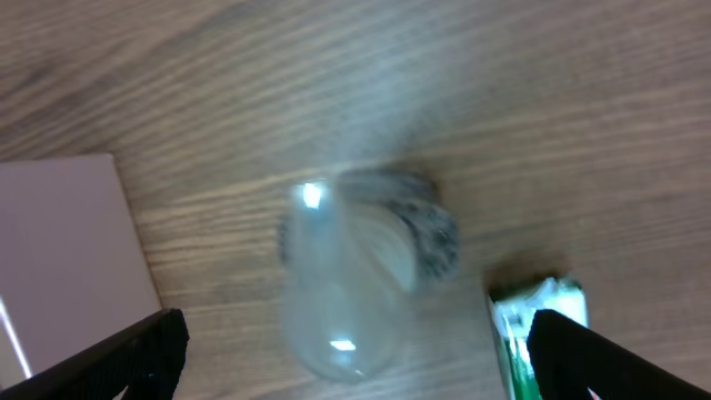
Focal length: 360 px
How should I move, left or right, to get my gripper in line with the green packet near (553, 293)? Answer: right
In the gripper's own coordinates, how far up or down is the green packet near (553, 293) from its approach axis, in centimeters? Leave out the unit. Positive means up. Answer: -7.7
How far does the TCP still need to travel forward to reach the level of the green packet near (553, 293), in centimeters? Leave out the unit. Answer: 10.9
